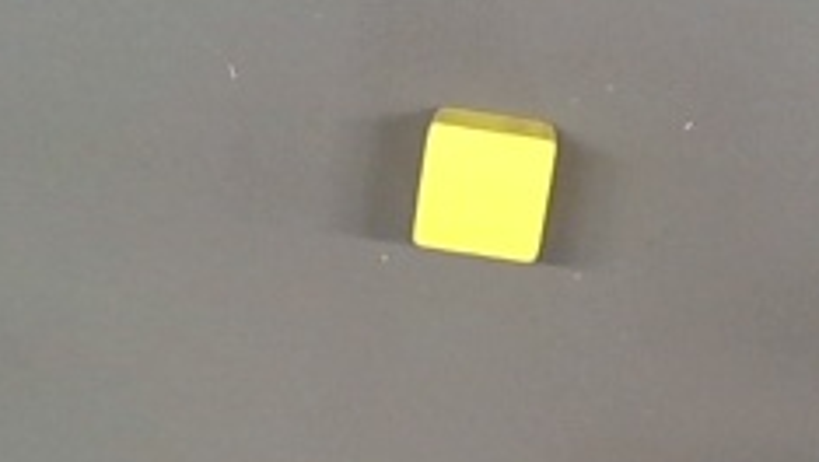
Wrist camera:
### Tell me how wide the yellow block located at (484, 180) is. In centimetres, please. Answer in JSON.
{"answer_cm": 4.9}

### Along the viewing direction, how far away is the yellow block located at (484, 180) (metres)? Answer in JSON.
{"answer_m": 0.518}

